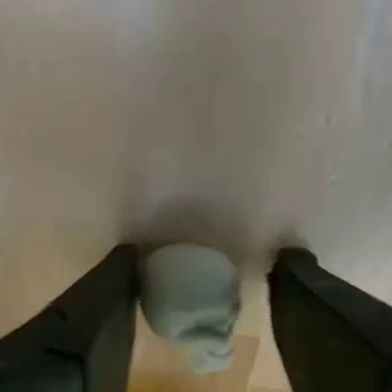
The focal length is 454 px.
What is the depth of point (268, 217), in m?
0.097
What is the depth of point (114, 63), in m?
0.082
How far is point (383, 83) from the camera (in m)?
0.082
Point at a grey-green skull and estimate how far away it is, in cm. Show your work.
Position in the image: (193, 301)
Edge pixels: (142, 308), (240, 308)
Apparent size = 240 - 142 = 98 px
Physical size ≈ 2.1 cm
Depth = focal length × physical size / apparent size = 454 × 2.1 / 98 = 9.7 cm
